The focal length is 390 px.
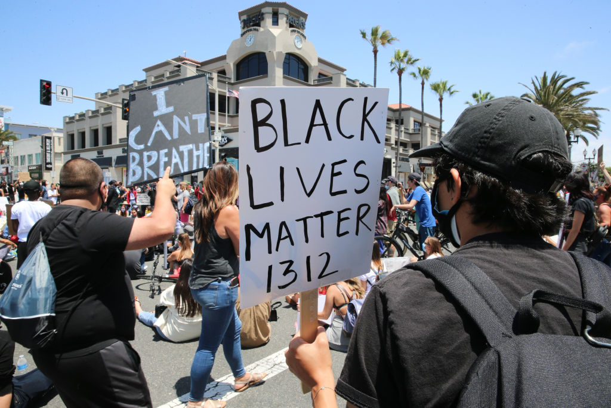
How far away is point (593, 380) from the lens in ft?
2.58

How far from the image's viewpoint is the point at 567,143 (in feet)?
3.87

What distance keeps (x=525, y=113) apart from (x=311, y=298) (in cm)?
94

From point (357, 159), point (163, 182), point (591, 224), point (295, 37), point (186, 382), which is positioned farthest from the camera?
point (295, 37)

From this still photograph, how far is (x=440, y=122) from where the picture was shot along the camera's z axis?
57.3 metres

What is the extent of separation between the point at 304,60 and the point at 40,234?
38931 mm

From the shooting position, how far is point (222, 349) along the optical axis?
4.27m

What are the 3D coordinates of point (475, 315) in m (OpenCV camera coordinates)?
(0.36, 0.24, 0.84)

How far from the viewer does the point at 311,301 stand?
1482 millimetres

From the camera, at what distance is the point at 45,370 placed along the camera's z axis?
205cm

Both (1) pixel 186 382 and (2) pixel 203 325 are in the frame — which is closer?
(2) pixel 203 325

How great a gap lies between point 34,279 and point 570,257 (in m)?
2.23

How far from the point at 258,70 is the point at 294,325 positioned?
35.2 metres

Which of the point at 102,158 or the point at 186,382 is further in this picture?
the point at 102,158

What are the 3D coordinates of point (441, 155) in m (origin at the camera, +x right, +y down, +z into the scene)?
(0.42, -0.15, 1.21)

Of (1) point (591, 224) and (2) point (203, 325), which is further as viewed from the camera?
(1) point (591, 224)

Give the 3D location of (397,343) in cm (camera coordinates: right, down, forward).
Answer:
(21, 31, 88)

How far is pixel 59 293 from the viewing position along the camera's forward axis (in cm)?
200

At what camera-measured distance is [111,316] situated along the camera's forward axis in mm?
2064

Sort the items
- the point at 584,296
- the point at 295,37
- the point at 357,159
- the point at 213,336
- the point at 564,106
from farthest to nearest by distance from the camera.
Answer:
1. the point at 295,37
2. the point at 564,106
3. the point at 213,336
4. the point at 357,159
5. the point at 584,296

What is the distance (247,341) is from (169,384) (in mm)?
989

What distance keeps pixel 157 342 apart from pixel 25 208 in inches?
124

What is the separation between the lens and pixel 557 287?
0.94m
